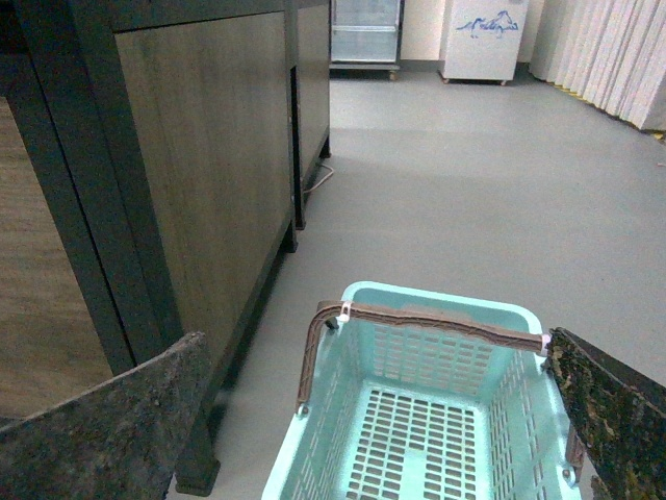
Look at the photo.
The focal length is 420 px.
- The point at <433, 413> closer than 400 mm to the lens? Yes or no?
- no
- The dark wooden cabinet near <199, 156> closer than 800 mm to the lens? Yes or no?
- yes
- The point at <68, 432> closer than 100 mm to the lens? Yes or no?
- yes
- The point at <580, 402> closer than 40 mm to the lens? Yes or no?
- no
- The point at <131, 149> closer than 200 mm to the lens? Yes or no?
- no
